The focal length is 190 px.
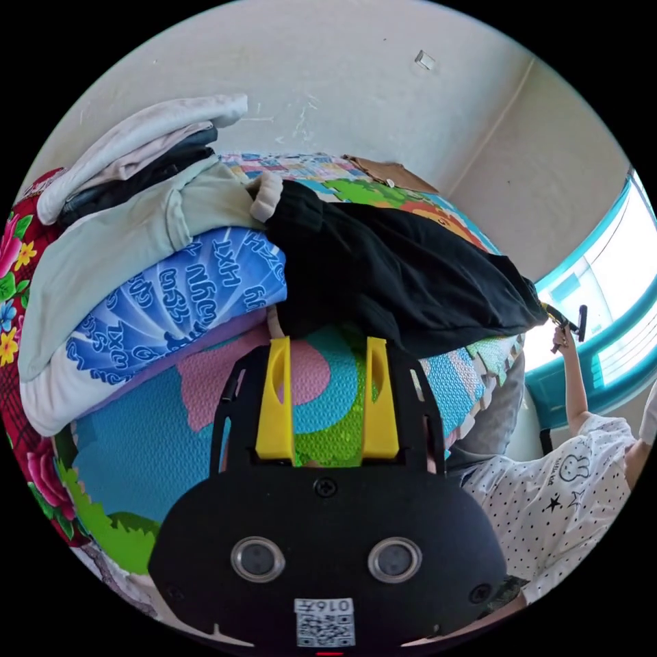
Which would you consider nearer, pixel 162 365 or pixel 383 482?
pixel 383 482

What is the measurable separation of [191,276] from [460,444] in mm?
737

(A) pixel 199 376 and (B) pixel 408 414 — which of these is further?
(A) pixel 199 376

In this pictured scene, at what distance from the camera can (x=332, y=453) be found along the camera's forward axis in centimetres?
19.5

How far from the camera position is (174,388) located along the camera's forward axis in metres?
0.177

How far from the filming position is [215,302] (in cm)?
13.2

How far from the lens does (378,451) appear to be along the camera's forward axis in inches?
2.37

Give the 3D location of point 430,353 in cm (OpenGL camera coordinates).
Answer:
(15.5, -2.9, -27.2)

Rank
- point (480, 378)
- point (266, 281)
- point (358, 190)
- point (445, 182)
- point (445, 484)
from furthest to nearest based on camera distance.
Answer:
point (445, 182) → point (358, 190) → point (480, 378) → point (266, 281) → point (445, 484)

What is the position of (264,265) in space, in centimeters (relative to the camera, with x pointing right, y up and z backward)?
(-5.5, 5.8, -15.1)

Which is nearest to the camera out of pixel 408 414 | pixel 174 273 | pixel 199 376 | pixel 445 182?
pixel 408 414

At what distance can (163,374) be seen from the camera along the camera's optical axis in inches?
7.02

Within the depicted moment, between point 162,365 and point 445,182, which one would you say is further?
point 445,182

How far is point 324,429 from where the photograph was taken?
0.672 ft

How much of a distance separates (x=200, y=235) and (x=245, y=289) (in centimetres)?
6.5

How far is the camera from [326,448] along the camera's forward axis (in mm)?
195

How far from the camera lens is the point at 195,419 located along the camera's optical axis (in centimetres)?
17.0

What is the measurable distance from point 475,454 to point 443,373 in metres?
0.427

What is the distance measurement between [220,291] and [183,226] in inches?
2.36

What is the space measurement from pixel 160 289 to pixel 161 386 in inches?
5.41

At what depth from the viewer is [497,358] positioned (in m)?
0.324

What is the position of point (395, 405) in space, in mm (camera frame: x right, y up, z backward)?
(28, -30, -76)

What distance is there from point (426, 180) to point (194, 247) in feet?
5.479
